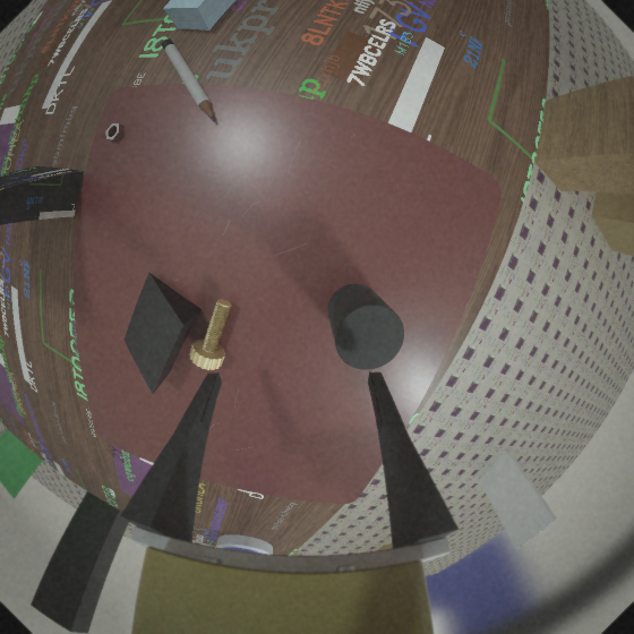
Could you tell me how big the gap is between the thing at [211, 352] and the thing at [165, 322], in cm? 0.8 centimetres
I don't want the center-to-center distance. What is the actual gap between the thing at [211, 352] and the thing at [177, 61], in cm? 11.6 centimetres
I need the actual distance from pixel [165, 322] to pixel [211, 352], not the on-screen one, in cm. 3.6 centimetres
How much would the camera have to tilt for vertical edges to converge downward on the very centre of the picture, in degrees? 20°
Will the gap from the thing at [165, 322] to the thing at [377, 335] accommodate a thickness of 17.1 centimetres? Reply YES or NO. NO
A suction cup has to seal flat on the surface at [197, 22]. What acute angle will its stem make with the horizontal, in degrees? 0°
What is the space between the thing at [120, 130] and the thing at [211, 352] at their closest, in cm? 14.8 centimetres
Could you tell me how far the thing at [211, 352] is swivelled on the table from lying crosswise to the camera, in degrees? 64°
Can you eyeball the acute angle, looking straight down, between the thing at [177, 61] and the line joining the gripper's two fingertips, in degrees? 62°
